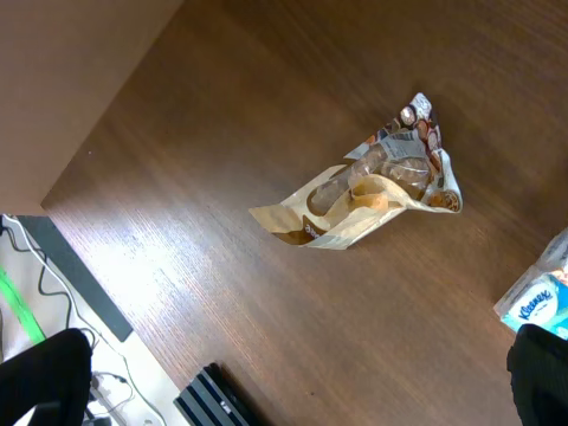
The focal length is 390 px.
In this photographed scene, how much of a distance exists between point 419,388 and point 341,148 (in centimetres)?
26.1

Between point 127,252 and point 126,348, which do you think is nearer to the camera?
point 127,252

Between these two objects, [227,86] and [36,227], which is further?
[36,227]

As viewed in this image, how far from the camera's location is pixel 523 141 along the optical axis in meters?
0.348

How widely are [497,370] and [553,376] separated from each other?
13.02 inches

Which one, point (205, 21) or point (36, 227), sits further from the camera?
point (36, 227)

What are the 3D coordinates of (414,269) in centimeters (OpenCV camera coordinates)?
(13.3, 5.7, 38.1)

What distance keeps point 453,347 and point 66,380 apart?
361 millimetres

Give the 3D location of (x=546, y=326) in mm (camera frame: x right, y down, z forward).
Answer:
(207, 89, 284)

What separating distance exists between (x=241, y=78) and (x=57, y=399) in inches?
17.45

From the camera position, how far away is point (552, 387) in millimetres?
73

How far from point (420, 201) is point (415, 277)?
9.0cm

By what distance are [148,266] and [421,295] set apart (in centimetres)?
34.3

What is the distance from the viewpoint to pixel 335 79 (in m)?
0.429

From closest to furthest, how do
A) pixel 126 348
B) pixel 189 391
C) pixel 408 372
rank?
1. pixel 408 372
2. pixel 189 391
3. pixel 126 348

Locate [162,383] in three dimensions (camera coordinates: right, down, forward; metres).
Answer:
(-0.489, 0.695, 1.600)

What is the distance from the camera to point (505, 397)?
13.37 inches

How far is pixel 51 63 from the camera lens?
464mm

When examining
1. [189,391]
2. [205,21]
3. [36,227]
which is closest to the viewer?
[189,391]

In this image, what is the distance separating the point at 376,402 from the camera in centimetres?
38.7

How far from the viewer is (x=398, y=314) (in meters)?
0.384

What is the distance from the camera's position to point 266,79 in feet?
1.521

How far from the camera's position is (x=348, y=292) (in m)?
0.406
